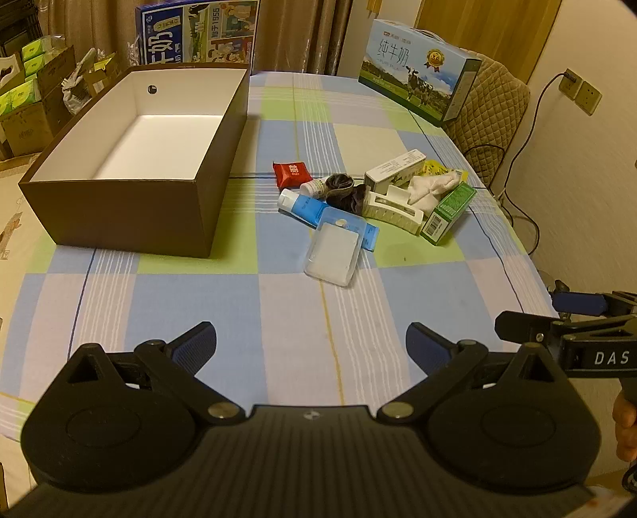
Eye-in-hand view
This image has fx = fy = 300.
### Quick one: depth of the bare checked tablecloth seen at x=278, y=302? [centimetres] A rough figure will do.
That's 32 cm.

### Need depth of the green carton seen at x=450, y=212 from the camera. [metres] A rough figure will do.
0.37 m, roughly.

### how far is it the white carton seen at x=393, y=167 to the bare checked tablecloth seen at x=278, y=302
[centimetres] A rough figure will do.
That's roughly 27 cm.

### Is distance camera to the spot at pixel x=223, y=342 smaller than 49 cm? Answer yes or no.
Yes.

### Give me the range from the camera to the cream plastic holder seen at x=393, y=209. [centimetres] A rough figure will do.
Estimated at 40 cm.

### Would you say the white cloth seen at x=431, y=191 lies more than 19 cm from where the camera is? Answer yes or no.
Yes.

